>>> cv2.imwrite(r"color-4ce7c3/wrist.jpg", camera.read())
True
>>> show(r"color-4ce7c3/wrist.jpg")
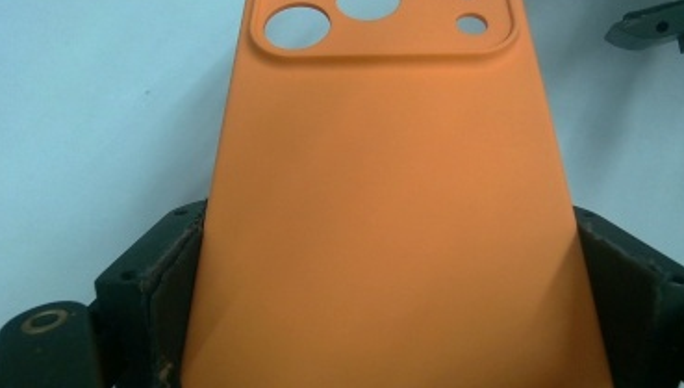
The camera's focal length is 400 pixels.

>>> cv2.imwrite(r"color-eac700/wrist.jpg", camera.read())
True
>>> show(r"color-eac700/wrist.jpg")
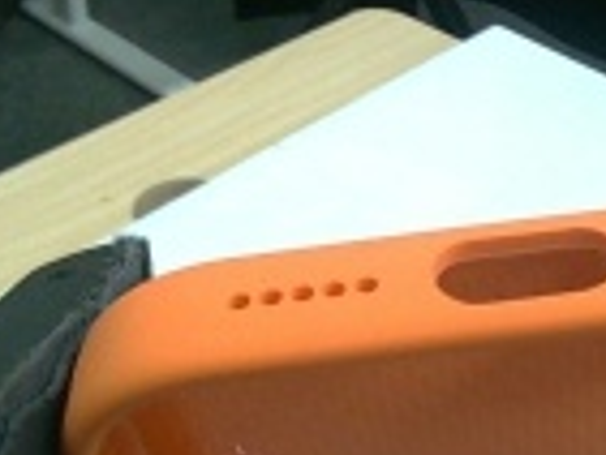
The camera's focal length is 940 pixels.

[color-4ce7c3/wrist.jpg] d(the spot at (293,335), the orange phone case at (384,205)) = 2.9 centimetres.
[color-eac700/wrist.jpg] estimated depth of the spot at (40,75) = 177.7 centimetres.
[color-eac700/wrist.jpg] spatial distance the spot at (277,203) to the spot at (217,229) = 3.2 centimetres.
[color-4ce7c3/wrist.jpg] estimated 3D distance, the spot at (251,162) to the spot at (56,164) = 10.8 centimetres.
